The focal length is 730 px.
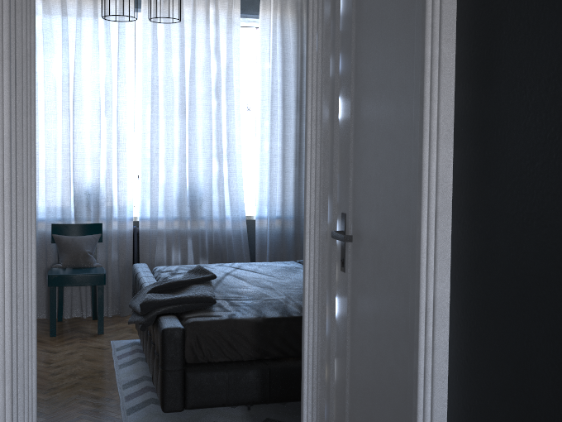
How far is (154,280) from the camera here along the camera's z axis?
15.4 feet

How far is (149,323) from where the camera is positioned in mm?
3672

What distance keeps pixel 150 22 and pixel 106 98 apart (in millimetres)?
745

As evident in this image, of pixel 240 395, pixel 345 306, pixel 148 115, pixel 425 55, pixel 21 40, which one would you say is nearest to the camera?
pixel 425 55

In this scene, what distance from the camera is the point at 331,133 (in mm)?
2678

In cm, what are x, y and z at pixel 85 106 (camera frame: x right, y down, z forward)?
(-161, -86, 597)

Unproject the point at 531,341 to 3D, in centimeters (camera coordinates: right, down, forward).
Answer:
(50, 26, 151)

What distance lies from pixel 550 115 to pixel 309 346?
1.56 meters

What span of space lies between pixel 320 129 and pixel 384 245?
61 centimetres

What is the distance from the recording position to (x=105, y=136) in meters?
6.00

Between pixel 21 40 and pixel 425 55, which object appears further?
pixel 21 40

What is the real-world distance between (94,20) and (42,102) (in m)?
0.79

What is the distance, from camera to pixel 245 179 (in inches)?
268

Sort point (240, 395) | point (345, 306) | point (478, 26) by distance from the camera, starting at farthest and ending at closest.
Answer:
point (240, 395) → point (345, 306) → point (478, 26)

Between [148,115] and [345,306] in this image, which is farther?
[148,115]

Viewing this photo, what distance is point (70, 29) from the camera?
589cm

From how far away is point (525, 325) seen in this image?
1524mm

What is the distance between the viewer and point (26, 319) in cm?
248

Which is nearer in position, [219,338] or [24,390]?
[24,390]

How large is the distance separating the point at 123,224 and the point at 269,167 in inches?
52.7

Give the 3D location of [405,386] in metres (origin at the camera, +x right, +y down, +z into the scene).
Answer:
(0.36, 0.51, 2.16)

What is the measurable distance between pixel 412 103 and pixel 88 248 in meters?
4.19

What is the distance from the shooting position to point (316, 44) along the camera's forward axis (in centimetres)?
268
